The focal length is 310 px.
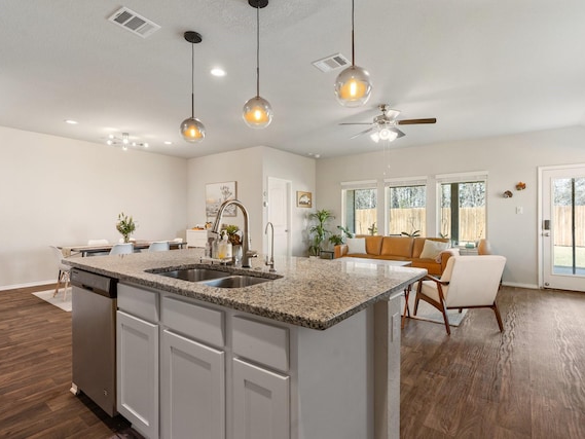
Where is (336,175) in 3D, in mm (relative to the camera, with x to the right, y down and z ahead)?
(1089, -1102, 7808)

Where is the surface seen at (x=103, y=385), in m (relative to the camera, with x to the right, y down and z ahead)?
(-1.14, 1.00, 1.85)

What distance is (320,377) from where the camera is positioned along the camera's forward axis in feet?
3.68

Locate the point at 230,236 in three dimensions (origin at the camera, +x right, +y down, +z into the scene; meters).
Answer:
(-0.41, 0.11, 2.05)

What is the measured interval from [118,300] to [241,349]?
39.1 inches

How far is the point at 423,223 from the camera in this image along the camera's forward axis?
6.76 meters

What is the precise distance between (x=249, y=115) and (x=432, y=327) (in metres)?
2.97

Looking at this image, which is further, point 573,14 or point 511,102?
point 511,102

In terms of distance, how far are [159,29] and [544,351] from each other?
14.2ft

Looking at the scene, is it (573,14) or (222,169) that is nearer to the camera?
(573,14)

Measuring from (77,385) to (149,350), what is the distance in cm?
101

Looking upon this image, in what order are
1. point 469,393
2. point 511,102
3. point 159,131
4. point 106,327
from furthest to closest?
point 159,131 > point 511,102 > point 469,393 > point 106,327

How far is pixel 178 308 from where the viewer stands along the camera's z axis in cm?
141

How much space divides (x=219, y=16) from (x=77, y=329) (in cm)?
244

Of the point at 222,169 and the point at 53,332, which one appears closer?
the point at 53,332

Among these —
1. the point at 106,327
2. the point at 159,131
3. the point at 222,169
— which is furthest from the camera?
the point at 222,169

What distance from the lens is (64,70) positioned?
3.14m

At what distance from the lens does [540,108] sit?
4395 mm

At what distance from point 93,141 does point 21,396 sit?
5248mm

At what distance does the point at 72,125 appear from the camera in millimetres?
5028

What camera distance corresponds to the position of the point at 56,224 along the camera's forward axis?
564cm

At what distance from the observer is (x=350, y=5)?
87.7 inches

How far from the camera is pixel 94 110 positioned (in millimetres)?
4327
